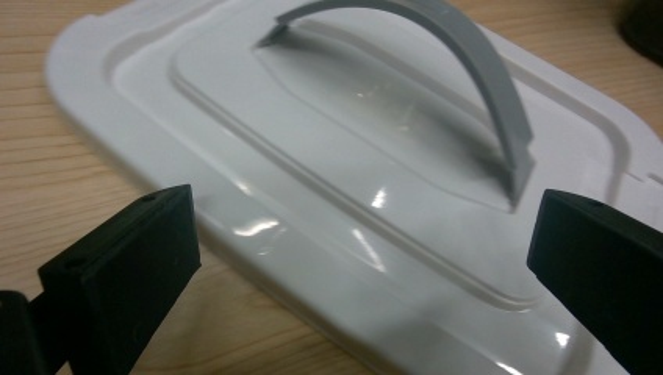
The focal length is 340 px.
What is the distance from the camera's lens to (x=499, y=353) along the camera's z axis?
0.107m

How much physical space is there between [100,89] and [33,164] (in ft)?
0.116

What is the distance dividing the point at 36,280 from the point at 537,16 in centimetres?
28.7

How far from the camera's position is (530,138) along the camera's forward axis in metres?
0.136

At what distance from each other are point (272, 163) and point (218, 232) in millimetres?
35

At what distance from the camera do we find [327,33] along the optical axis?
0.170 metres

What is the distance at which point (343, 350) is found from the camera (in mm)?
107

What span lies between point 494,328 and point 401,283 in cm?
3.4

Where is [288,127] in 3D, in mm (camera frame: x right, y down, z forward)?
(-17, -24, 136)

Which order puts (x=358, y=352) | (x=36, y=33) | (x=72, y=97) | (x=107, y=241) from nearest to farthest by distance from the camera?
(x=107, y=241), (x=358, y=352), (x=72, y=97), (x=36, y=33)

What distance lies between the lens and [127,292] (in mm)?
61

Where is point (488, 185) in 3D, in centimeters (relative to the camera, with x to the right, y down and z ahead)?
(6.5, -0.1, 13.9)

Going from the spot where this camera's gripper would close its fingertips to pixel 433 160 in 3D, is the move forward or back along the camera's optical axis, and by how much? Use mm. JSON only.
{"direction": "forward", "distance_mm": 28}

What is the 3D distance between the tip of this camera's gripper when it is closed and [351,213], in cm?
1.2

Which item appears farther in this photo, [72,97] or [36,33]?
[36,33]

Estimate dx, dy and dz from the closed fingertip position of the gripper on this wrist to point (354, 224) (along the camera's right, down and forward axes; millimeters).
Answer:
(-1, 6, 11)

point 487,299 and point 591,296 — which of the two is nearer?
point 591,296

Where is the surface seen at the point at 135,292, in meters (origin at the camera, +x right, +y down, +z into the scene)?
(-0.037, 0.020, 0.063)

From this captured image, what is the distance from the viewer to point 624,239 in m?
0.064

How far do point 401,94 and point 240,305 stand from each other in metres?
0.113

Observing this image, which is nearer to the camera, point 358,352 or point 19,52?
point 358,352

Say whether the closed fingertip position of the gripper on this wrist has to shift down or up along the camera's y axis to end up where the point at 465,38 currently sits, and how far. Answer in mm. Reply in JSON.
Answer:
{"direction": "up", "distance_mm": 58}

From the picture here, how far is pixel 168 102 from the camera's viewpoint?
0.446ft

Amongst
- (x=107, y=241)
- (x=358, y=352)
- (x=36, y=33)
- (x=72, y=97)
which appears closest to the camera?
(x=107, y=241)

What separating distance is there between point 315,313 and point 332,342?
0.013 meters

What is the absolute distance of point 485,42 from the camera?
12.1 centimetres

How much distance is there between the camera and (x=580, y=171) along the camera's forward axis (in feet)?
0.505
